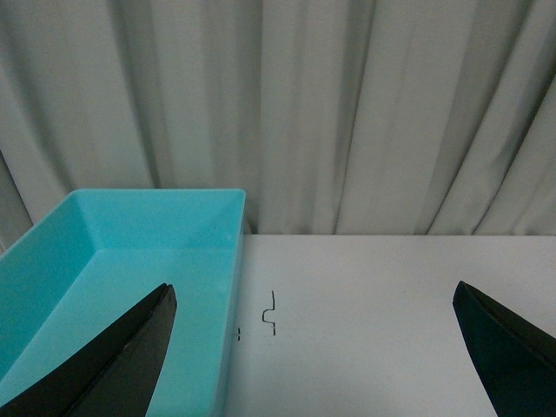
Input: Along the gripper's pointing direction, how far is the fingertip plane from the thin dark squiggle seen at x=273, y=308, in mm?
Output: Approx. 236 millimeters
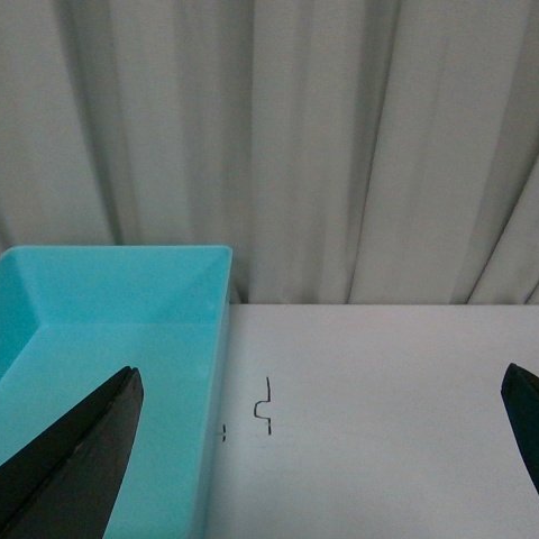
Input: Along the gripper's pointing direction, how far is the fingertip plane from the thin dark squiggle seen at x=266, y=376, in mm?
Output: Approx. 266 millimeters
